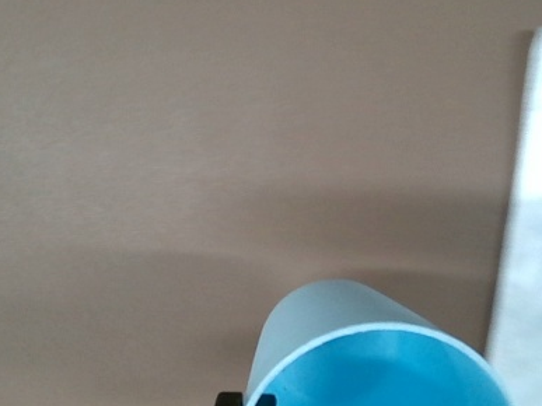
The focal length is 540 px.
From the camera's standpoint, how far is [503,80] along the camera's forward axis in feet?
0.88

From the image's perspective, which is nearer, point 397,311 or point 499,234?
point 397,311

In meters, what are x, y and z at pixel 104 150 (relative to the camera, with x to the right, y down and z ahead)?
(-0.083, -0.026, 0.273)

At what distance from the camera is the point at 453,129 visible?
26.8 centimetres

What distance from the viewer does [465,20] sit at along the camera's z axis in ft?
0.88

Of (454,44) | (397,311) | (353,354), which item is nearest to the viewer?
(397,311)

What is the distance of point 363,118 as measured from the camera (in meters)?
0.27

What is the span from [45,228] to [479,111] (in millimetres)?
224

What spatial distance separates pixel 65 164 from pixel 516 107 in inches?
8.85

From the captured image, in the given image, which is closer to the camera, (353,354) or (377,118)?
(353,354)

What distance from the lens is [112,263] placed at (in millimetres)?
274

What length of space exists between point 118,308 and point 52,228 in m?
0.05

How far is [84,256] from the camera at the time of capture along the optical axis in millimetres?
274

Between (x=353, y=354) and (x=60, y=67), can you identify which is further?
(x=60, y=67)

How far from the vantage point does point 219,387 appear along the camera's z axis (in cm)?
27.3

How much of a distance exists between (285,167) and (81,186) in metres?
0.10

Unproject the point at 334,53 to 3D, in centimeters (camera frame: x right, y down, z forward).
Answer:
(3.1, -7.2, 26.9)

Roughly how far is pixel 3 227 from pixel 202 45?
0.444ft

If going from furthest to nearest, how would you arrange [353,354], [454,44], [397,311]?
[454,44], [353,354], [397,311]

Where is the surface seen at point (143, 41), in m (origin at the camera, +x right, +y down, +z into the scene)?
(-0.062, -0.079, 0.271)

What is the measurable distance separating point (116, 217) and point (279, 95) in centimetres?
10.1

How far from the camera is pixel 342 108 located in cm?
26.9

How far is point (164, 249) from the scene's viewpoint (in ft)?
0.90
